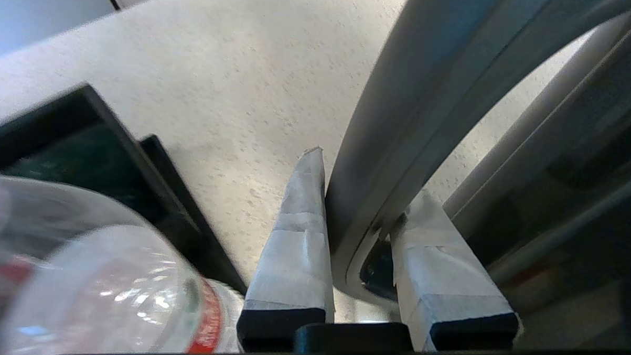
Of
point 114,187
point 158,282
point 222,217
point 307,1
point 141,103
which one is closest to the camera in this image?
point 158,282

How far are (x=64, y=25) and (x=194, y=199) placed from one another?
1620mm

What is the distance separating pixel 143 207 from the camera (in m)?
0.233

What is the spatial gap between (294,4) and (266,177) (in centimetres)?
27.9

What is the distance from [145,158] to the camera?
0.774 ft

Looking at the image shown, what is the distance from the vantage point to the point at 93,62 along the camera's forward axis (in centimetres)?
40.9

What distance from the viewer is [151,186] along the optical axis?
228 millimetres

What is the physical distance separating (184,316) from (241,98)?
272mm

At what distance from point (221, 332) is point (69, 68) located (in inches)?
15.07

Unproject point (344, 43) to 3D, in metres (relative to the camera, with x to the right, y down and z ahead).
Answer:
(0.036, -0.164, 0.415)

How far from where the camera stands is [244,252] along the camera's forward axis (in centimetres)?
27.5

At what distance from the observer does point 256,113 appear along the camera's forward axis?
358 mm

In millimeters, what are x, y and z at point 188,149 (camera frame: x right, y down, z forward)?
(-123, -27, 334)

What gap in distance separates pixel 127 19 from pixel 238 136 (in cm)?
26.9

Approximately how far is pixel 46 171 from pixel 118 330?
6.20 inches

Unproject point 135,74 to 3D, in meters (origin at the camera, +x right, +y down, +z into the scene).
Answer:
(-0.208, -0.119, 0.396)

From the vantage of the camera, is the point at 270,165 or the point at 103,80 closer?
the point at 270,165

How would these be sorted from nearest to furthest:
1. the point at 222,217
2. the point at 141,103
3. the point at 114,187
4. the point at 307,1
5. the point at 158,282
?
the point at 158,282 → the point at 114,187 → the point at 222,217 → the point at 141,103 → the point at 307,1

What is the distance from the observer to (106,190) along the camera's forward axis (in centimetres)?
23.0

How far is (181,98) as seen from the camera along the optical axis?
37.3 cm

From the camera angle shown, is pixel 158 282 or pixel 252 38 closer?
pixel 158 282

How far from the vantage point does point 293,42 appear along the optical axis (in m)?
0.419

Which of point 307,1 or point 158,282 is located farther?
point 307,1
